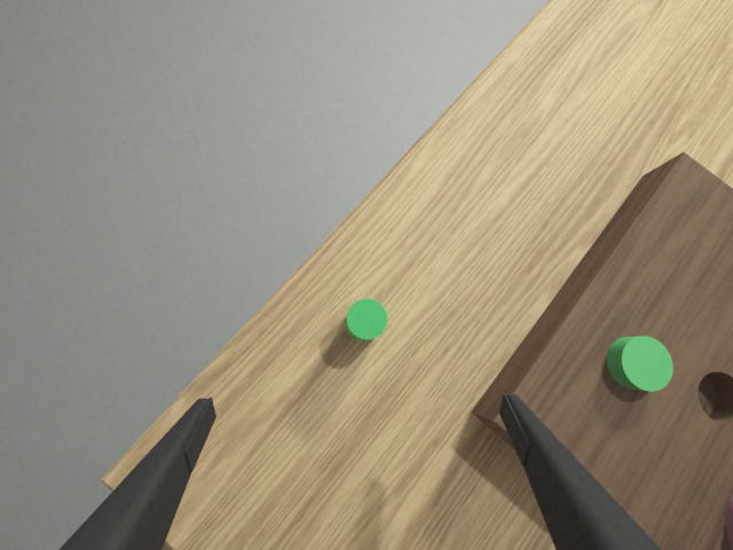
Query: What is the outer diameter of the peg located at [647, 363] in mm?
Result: 24
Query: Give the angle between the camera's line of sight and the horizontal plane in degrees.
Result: 77
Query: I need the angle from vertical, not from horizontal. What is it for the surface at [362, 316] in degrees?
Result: 90
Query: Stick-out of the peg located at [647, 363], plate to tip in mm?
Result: 9
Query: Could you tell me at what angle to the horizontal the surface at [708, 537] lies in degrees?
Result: 0
